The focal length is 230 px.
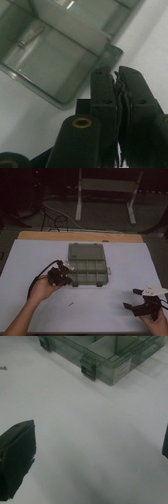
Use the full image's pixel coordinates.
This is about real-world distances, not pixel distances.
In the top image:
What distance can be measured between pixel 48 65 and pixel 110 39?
59 mm

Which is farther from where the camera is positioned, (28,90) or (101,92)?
(28,90)

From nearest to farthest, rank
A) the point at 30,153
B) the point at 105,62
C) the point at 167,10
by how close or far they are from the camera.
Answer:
the point at 105,62, the point at 30,153, the point at 167,10

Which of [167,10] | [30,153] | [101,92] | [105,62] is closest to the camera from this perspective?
[101,92]

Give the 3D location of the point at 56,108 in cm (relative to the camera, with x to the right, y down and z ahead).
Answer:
(-2.0, 1.8, 17.0)

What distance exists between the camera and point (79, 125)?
70 mm

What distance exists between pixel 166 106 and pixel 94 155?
0.13 metres

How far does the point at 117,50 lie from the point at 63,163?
0.10 metres

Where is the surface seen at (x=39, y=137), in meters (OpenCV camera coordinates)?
(-0.031, 0.038, 0.166)

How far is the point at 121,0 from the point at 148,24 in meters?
0.03

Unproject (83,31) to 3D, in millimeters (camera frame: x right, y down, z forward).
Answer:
(0, -35, 153)

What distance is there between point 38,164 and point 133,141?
1.30 inches

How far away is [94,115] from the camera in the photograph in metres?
0.08

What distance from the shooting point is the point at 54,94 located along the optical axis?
0.564ft

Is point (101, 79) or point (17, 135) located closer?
point (101, 79)

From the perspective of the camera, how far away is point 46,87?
0.17 metres

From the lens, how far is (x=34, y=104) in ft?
0.56

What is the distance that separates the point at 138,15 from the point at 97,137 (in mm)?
146

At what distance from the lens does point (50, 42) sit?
0.18 metres

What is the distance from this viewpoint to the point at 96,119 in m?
0.07

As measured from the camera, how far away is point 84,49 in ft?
0.58

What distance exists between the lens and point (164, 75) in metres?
0.18

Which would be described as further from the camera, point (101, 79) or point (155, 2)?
point (155, 2)
